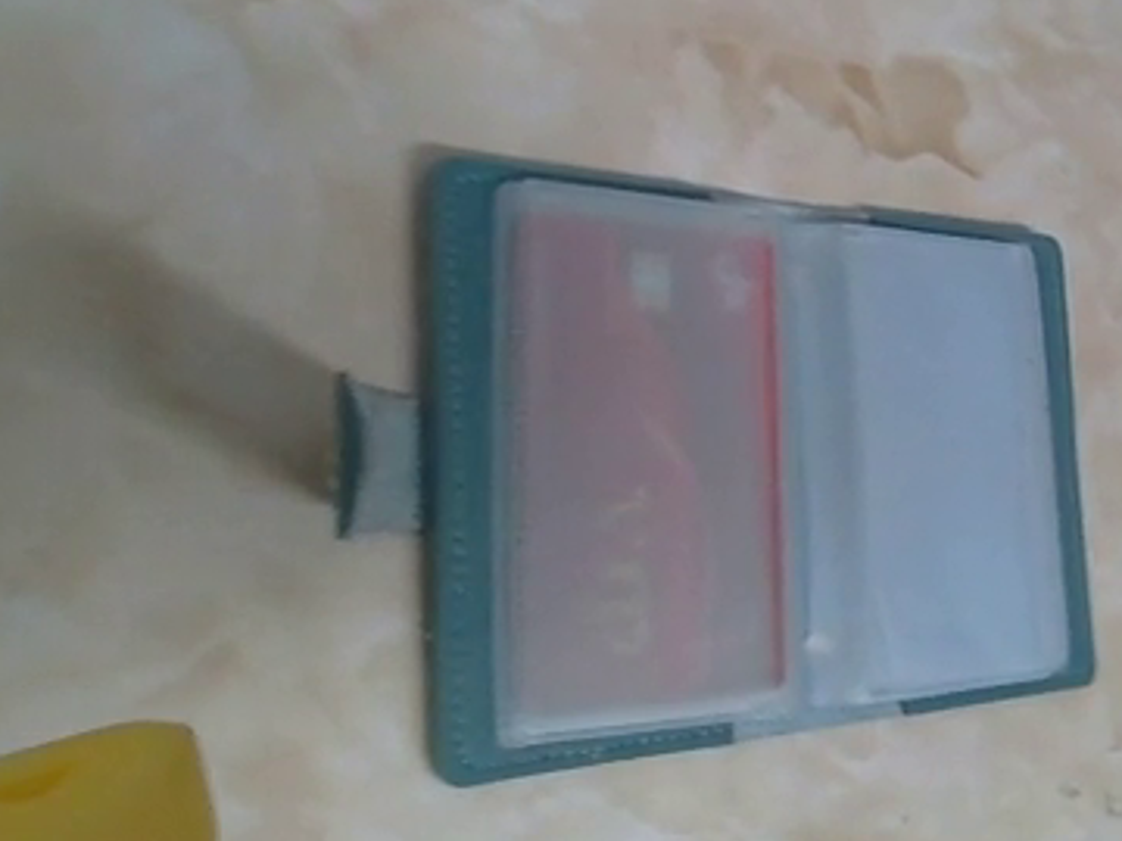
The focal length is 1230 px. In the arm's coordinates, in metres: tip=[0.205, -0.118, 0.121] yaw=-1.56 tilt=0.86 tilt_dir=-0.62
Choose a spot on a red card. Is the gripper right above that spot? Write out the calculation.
Red card: pixel (643, 478)
Going straight down, the gripper lands at: (264, 694)
Error right in the image ≈ 0.059 m
Error up in the image ≈ 0.035 m
Image right, in the arm's axes = (cos(yaw), sin(yaw)) = (cos(-1.56), sin(-1.56)) = (0.011, -1.000)
Image up, in the arm's axes = (-sin(yaw), cos(yaw)) = (1.000, 0.011)
Move = error right * image right + error up * image up = 0.059 * (0.011, -1.000) + 0.035 * (1.000, 0.011) = (0.036, -0.059) m
Target = tip + move = (0.205, -0.118) + (0.036, -0.059) = (0.241, -0.177) m
Distance to move = sqrt(0.036^2 + (-0.059)^2) = 0.069 m
Lined up (within 0.02 m)? 0.069 >= 0.02, so no
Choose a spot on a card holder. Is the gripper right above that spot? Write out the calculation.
Card holder: pixel (758, 471)
Going straight down, the gripper lands at: (264, 694)
Error right in the image ≈ 0.085 m
Error up in the image ≈ 0.038 m
Image right, in the arm's axes = (cos(yaw), sin(yaw)) = (cos(-1.56), sin(-1.56)) = (0.011, -1.000)
Image up, in the arm's axes = (-sin(yaw), cos(yaw)) = (1.000, 0.011)
Move = error right * image right + error up * image up = 0.085 * (0.011, -1.000) + 0.038 * (1.000, 0.011) = (0.039, -0.085) m
Target = tip + move = (0.205, -0.118) + (0.039, -0.085) = (0.244, -0.203) m
Distance to move = sqrt(0.039^2 + (-0.085)^2) = 0.094 m
Lined up (within 0.02 m)? 0.094 >= 0.02, so no
